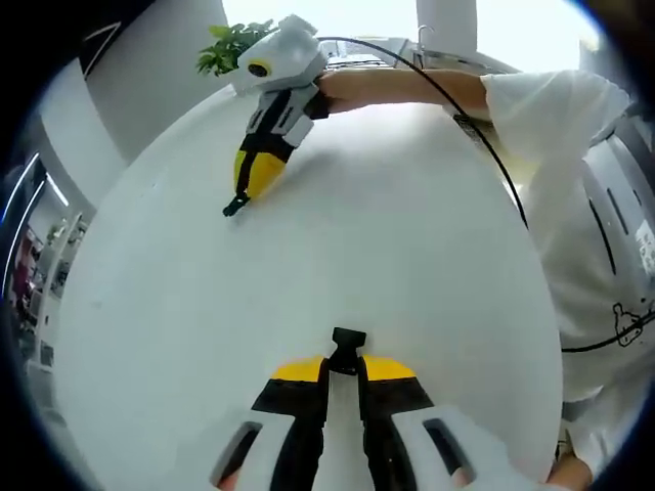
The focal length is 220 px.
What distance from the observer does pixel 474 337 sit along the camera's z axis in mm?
126

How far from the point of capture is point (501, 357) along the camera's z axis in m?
0.11

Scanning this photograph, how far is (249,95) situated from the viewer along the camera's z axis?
1.902 ft

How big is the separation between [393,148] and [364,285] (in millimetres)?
191

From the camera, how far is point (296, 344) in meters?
0.14

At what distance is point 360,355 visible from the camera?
0.441 feet

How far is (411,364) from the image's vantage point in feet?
0.41

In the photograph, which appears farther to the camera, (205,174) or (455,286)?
(205,174)

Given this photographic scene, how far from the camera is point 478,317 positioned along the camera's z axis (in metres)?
0.13

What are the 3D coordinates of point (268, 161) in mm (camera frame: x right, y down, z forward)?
(-67, -93, 190)

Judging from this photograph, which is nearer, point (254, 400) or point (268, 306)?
point (254, 400)

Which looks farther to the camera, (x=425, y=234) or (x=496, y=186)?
(x=496, y=186)

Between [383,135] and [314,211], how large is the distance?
6.65 inches

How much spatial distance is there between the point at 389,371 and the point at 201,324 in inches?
6.40

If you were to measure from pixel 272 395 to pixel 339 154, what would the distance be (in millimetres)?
261

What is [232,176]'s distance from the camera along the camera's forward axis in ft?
0.88

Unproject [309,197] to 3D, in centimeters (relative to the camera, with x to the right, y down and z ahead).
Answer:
(-2.8, -6.0, 21.7)

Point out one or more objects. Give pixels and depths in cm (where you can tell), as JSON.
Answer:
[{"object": "green plant", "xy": [230, 46]}, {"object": "white worktop", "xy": [409, 266], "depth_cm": 16.3}]
